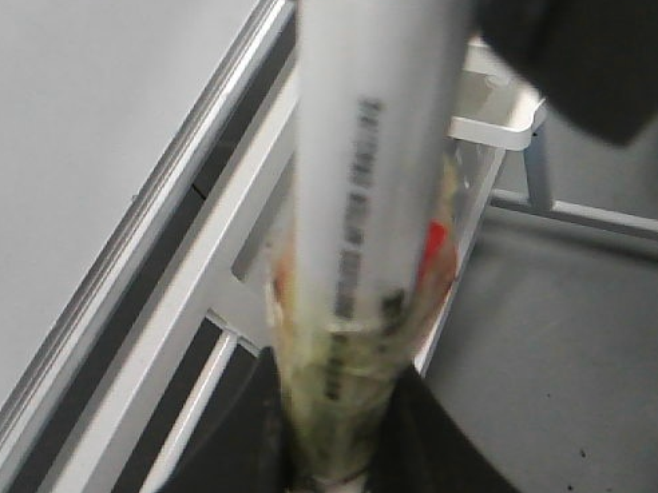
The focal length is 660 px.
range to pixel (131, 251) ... 10 inches
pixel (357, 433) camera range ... 4 inches
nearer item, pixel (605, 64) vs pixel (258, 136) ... Pixel (605, 64)
